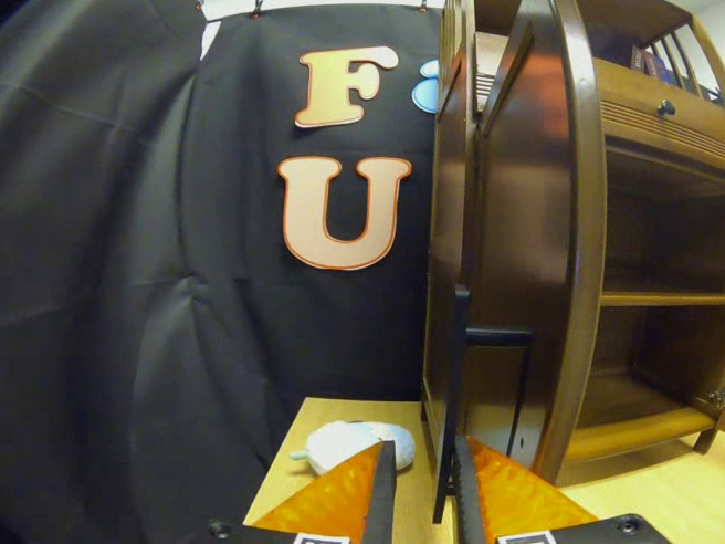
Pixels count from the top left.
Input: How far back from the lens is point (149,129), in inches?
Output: 28.4 inches.
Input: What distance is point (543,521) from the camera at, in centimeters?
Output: 6.6 centimeters.
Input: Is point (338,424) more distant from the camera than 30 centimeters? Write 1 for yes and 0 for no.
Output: 1
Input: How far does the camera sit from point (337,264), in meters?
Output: 0.921 meters.
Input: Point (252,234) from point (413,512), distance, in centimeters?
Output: 81.5 centimeters.
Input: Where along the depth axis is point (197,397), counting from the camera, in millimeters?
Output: 823 millimeters.
